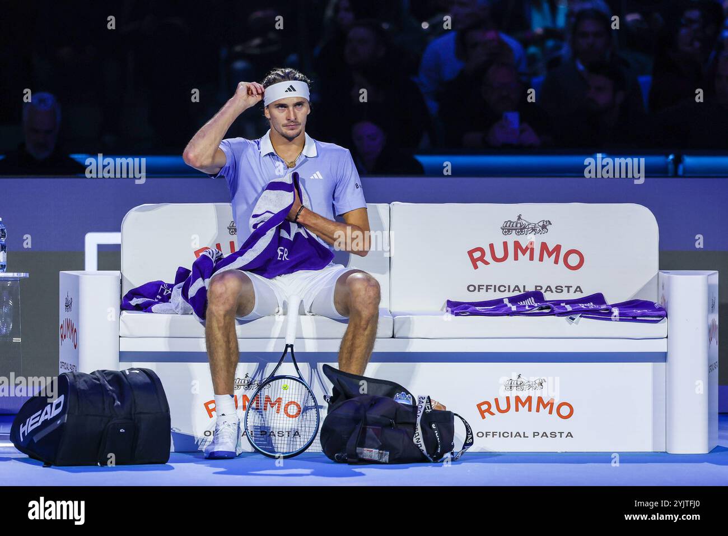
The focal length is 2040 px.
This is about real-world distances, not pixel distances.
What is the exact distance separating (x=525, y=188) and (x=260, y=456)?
3.24 metres

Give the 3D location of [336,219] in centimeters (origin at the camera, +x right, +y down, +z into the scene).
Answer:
(-13, -23, 980)

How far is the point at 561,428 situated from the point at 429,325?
0.71m

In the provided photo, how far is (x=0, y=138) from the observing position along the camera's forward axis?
10797 millimetres

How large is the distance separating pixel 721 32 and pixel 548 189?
1259 millimetres

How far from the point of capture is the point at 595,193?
10.9 metres

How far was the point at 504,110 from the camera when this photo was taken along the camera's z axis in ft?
35.9

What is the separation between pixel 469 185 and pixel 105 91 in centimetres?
202

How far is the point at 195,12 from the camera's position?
35.8 ft

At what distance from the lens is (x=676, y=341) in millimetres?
8500

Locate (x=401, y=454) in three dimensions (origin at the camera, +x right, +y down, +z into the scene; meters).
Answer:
(0.15, 0.71, 7.81)

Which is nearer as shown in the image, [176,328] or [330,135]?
[176,328]

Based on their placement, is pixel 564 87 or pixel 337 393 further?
pixel 564 87

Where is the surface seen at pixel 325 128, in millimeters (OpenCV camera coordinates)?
(-207, -753, 10969)

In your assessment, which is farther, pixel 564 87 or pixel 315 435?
pixel 564 87

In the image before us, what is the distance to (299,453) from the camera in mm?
8148

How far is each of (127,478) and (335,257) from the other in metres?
3.00

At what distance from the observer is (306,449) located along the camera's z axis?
8203 mm

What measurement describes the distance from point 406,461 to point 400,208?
228 centimetres

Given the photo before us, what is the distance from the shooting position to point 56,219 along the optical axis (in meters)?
10.9

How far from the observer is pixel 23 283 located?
10.8m
